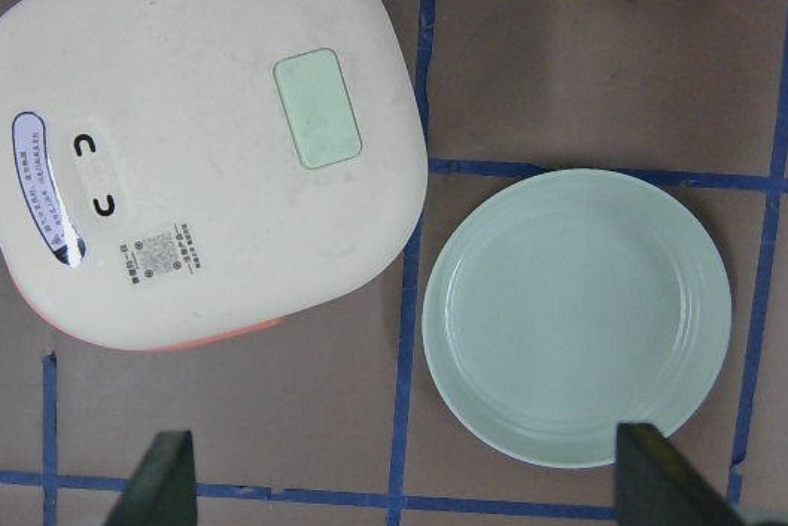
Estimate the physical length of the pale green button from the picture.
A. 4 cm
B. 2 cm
A
